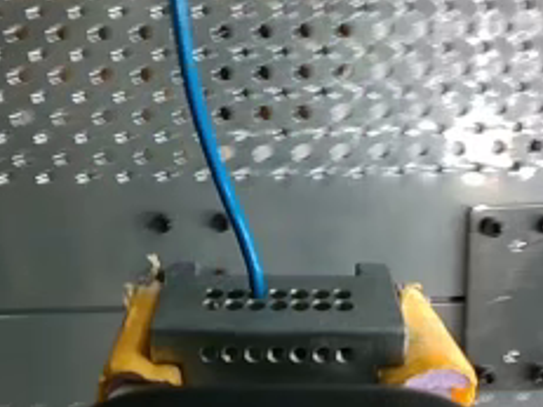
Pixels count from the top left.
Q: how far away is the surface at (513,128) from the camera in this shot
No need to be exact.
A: roughly 14 in
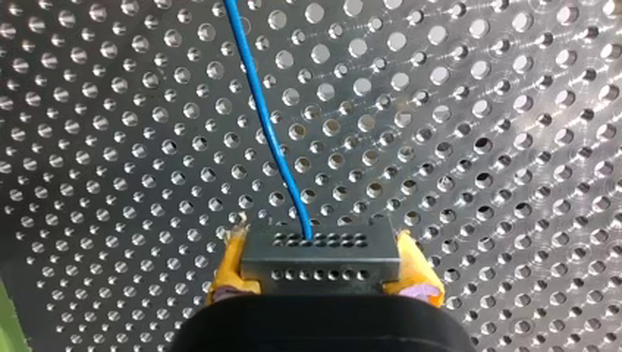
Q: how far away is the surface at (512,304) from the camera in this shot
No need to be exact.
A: roughly 11 in
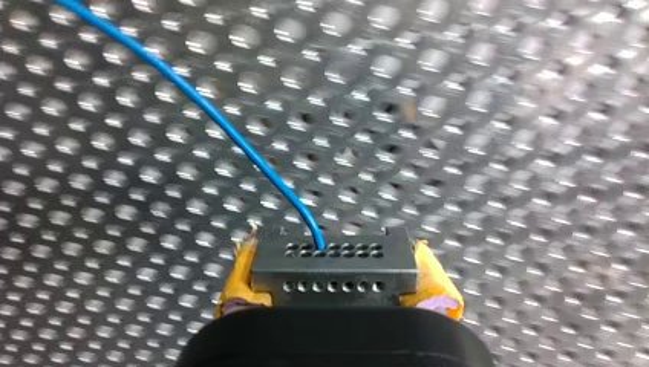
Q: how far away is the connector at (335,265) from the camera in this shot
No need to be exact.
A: roughly 5 in
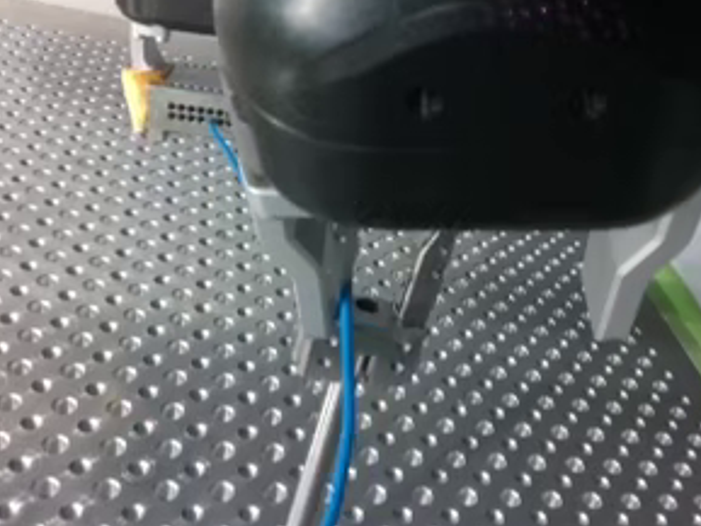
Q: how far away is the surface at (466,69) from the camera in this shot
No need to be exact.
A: roughly 3 in
